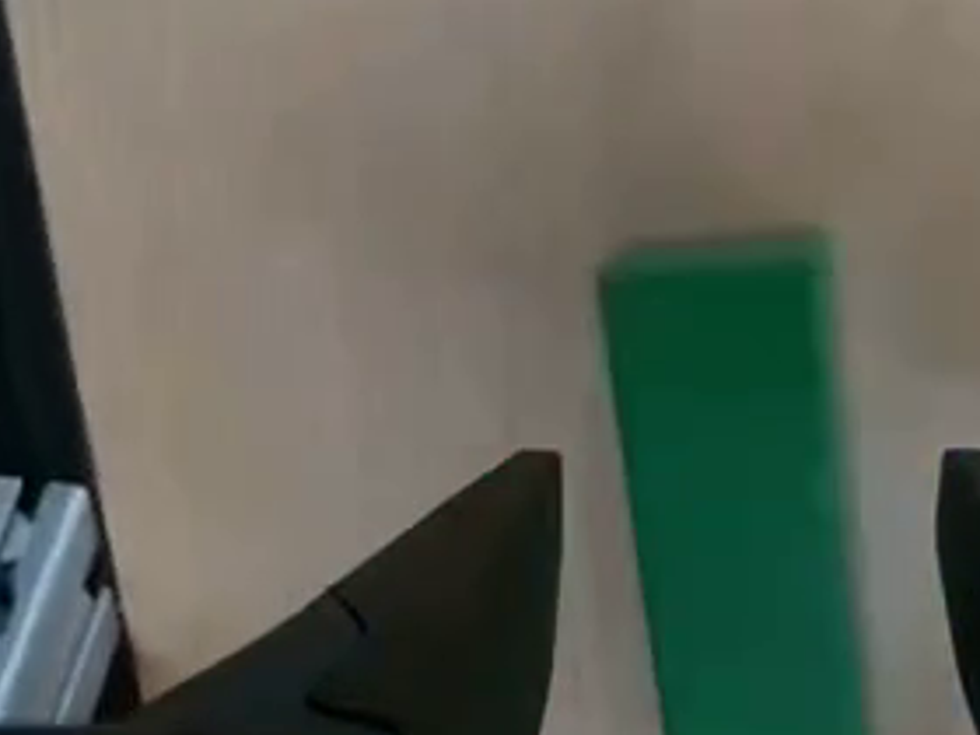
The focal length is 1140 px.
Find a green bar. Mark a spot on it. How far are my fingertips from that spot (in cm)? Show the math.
Where the fingertips would meet: pixel (758, 493), depth ≈ 10.9 cm
Green bar: pixel (719, 309), depth ≈ 11.8 cm
Ahead = object depth − fingertip depth = 11.8 − 10.9 = 0.9 cm
Right of the fingertips ≈ -0.3 cm
Down from the fingertips ≈ -1.7 cm
Total distance = √(ahead² + right² + down²) = √(0.9² + (-0.3)² + (-1.7)²) = 1.9 cm
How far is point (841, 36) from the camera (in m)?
0.12
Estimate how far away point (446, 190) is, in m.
0.14
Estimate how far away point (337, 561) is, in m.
0.16
